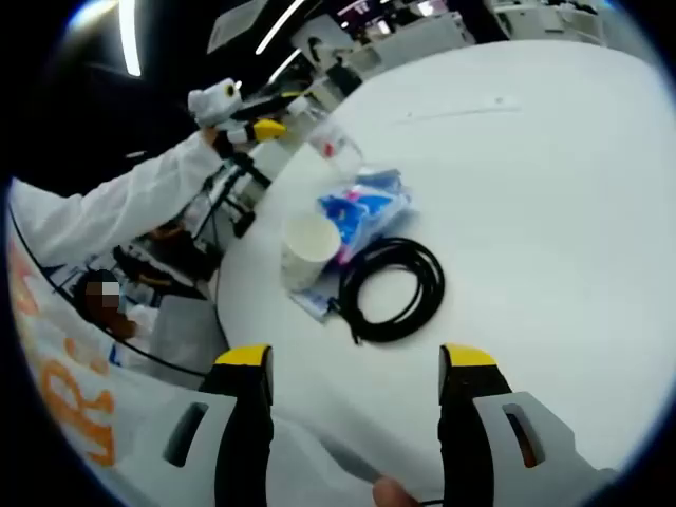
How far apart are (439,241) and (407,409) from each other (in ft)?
0.55

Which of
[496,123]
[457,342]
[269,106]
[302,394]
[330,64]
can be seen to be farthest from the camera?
[330,64]

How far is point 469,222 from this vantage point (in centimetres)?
20.9

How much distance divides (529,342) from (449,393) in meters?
0.11

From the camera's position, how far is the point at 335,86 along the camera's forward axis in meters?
2.94

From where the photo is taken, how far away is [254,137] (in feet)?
0.89

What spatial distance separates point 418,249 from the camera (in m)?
0.22

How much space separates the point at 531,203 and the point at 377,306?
19.6 cm

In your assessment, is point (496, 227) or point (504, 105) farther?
point (504, 105)

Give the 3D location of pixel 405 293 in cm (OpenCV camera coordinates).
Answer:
(5.5, 4.5, 21.4)

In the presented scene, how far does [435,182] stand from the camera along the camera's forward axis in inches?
10.61

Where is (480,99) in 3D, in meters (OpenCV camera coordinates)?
(0.245, -0.277, 0.299)

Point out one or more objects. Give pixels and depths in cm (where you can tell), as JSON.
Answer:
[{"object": "white paper cup", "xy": [310, 248], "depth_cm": 22.7}, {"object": "blue packet", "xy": [364, 206]}, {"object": "glossy round cable coil", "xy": [392, 290]}, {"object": "bottle", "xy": [336, 143], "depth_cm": 33.4}]

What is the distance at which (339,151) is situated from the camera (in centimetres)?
34.3

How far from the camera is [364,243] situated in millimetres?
240

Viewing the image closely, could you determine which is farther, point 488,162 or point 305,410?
point 488,162

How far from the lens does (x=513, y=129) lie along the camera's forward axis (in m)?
0.22

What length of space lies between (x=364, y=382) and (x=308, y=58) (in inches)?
202.44
